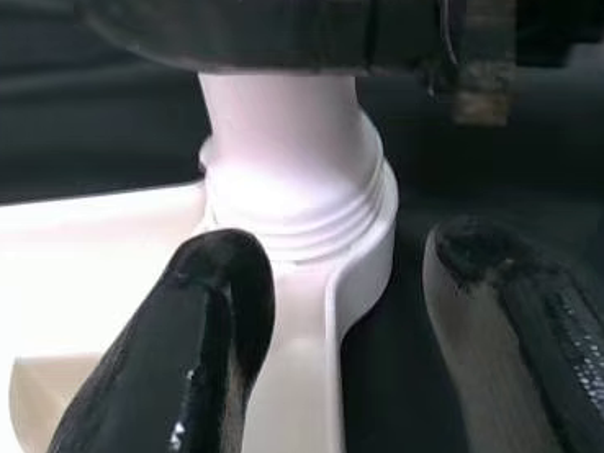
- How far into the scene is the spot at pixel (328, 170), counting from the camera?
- 16.9 centimeters
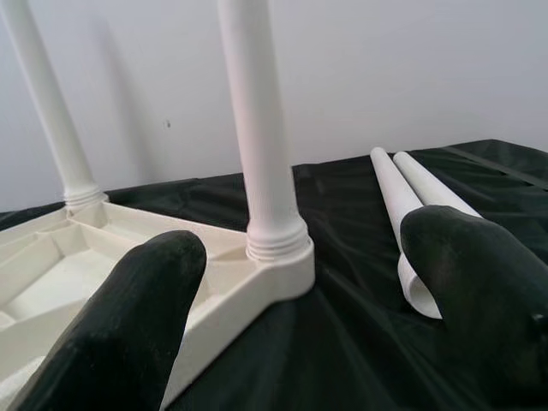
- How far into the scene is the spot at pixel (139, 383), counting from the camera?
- 6.4 centimeters
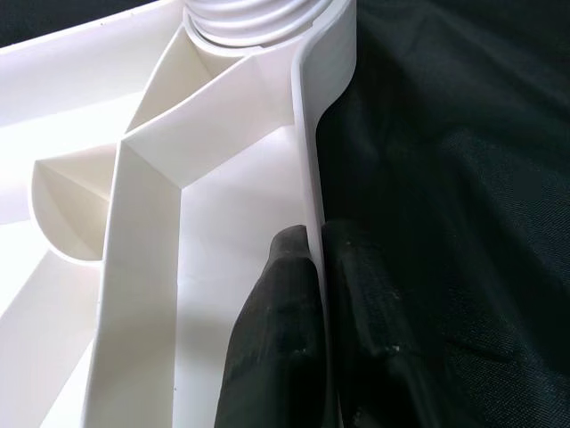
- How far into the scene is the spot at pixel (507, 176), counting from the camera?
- 9.7 centimeters
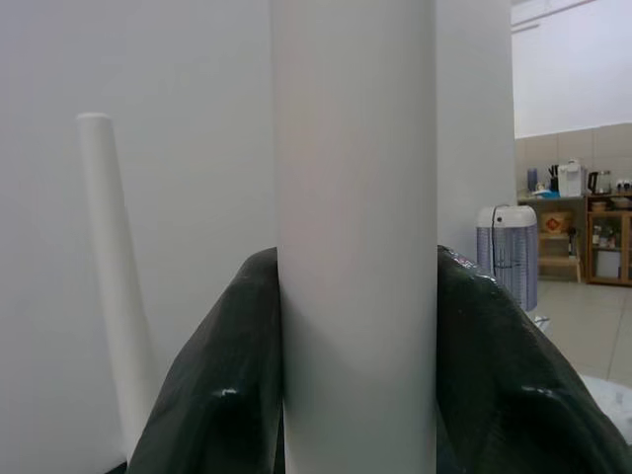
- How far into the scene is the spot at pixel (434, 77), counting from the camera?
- 7.3 centimeters
